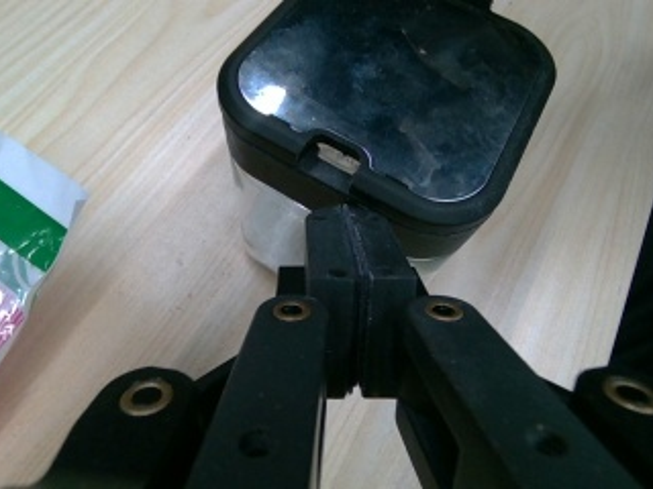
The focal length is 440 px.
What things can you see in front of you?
I can see a clear container with a black lid, part of a shiny packet with white and green on it, a light wood-grain surface and my black gripper.
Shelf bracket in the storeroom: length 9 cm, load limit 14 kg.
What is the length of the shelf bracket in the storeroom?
The shelf bracket is 9 cm long.
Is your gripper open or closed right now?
It's closed.
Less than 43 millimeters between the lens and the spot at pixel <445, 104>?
no
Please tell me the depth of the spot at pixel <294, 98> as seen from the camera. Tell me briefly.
Close to 104 millimeters.
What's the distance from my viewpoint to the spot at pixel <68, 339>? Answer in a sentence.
It's about 160 millimeters away.
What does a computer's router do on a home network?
It passes data between the devices on the home network and the internet.
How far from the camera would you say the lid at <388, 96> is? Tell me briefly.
107 millimeters, roughly.
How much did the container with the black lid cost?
I can't tell from the photo.
